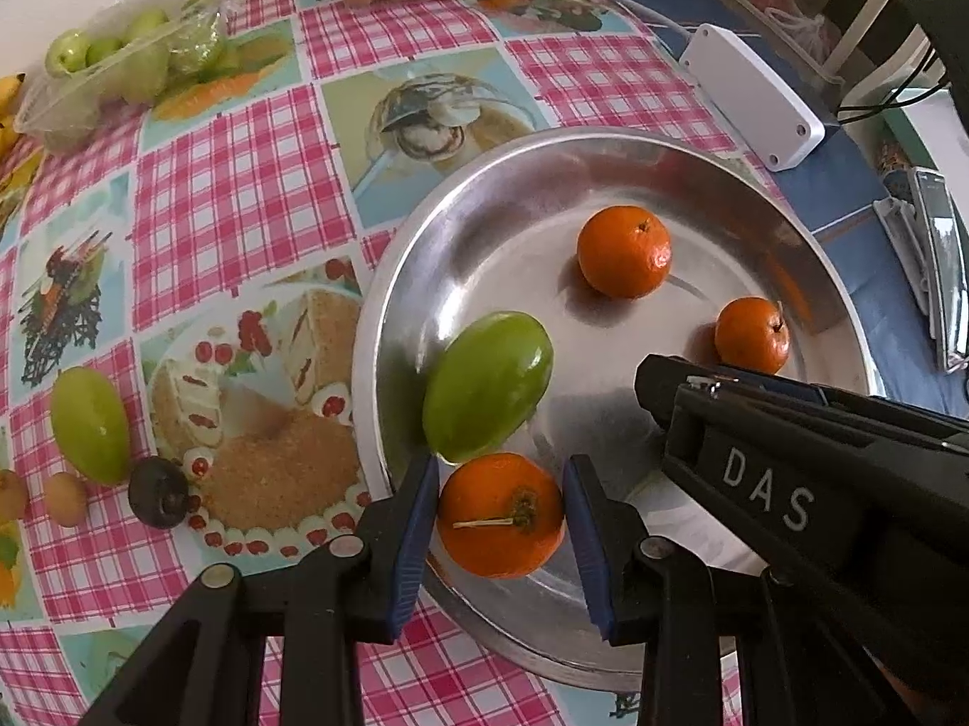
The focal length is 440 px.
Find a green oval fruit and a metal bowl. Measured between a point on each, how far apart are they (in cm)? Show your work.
Green oval fruit: pixel (489, 380), depth ≈ 13.9 cm
Metal bowl: pixel (489, 241), depth ≈ 17.9 cm
Difference across the image ≈ 5.5 cm
Depth difference = 17.9 − 13.9 = 4.0 cm
Straight-line distance = √(difference across the image² + depth difference²) = √(5.5² + 4.0²) = 6.8 cm
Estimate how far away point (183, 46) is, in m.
0.17
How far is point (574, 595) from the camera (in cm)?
14.4
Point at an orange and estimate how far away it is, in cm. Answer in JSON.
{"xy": [506, 492], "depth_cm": 10.7}
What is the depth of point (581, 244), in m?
0.17
